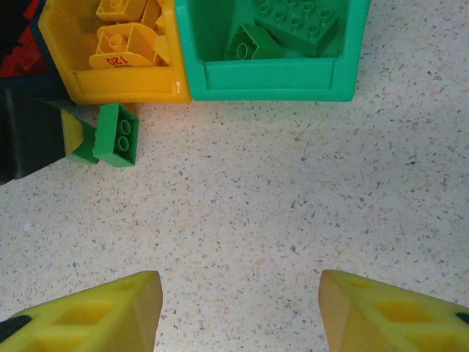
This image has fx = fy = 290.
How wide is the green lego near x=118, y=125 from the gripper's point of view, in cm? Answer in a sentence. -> A gripper closing on the green lego near x=118, y=125 needs an opening of about 3.5 cm.
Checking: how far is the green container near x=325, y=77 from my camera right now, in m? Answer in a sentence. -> The distance between the lens and the green container near x=325, y=77 is 0.193 m.
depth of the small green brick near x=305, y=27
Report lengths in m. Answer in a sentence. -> The small green brick near x=305, y=27 has a depth from the camera of 0.229 m.
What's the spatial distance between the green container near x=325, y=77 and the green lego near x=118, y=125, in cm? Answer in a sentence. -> Going straight from the green container near x=325, y=77 to the green lego near x=118, y=125 covers 17.2 cm.
